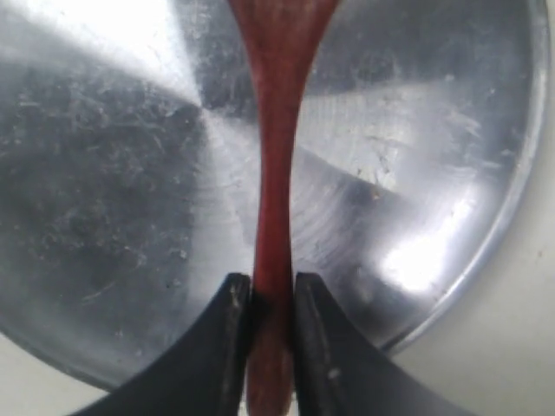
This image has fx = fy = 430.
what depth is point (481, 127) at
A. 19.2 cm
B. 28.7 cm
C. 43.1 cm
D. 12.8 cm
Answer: D
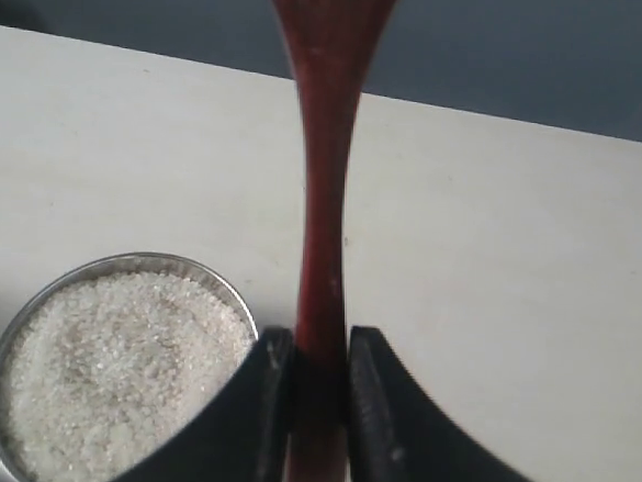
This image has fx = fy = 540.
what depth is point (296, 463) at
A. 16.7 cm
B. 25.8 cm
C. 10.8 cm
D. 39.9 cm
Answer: C
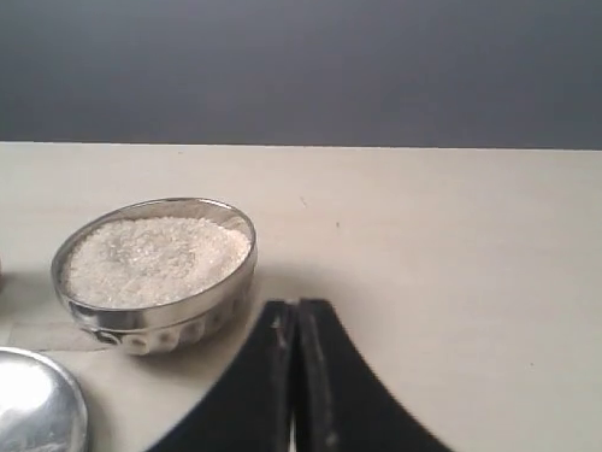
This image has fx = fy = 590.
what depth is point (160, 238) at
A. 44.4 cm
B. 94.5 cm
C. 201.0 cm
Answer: A
